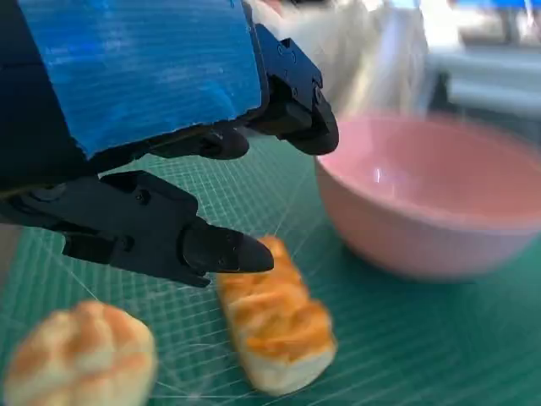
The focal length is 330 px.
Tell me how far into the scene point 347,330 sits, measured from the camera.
25.0 centimeters
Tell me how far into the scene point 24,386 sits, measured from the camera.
15.9 centimeters
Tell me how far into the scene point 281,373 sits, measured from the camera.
18.4 centimeters
